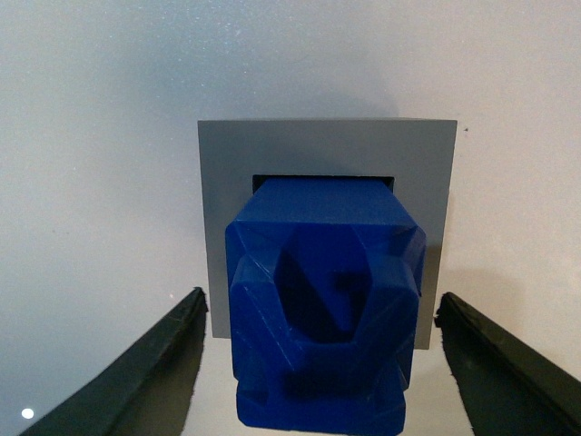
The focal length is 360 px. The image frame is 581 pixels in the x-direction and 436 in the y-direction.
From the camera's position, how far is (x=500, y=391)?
75 mm

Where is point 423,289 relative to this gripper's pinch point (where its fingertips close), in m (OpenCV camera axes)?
(0.042, 0.003, 0.036)

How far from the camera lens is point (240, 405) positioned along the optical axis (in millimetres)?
76

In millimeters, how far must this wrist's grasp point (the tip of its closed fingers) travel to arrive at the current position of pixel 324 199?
29

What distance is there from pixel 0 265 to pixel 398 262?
276mm

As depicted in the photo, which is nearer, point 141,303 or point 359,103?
point 359,103

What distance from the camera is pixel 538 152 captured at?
19.5 centimetres

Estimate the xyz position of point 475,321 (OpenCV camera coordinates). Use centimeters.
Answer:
(4.4, 2.4, 8.6)

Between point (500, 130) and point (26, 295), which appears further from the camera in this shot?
point (26, 295)

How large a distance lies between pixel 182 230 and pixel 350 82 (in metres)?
0.131

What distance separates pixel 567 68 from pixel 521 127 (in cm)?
3.4

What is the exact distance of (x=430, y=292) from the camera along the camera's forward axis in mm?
137

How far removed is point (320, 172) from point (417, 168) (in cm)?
3.4

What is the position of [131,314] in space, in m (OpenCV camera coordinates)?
(-0.108, 0.063, 0.243)

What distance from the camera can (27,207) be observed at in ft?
0.755

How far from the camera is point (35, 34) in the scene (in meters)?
0.202

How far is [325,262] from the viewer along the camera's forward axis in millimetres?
80

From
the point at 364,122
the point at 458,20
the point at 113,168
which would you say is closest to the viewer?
the point at 364,122

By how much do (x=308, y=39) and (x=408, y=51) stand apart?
5.3 cm

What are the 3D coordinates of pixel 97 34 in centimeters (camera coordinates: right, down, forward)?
(-10.7, -10.4, 19.9)

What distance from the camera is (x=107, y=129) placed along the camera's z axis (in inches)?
8.36

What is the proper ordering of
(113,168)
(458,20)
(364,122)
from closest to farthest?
(364,122) < (458,20) < (113,168)

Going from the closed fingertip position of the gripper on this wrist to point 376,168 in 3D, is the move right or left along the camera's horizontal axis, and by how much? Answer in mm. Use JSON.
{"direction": "right", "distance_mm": 22}

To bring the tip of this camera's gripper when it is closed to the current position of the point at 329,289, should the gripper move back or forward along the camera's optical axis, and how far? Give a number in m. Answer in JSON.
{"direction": "back", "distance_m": 0.020}

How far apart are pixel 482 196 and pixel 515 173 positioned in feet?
0.068

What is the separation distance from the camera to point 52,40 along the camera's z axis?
0.202m

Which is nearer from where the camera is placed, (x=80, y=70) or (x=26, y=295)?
(x=80, y=70)
